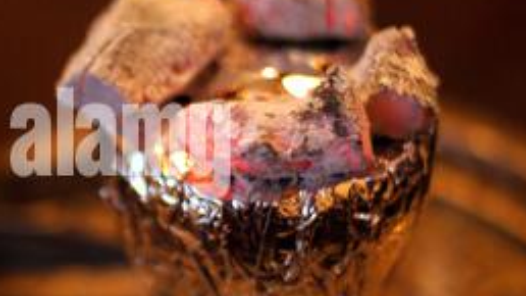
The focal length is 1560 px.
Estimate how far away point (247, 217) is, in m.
0.363
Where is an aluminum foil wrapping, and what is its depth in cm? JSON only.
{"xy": [274, 243], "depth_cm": 36.6}
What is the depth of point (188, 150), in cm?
36.7
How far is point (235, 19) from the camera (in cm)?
40.9
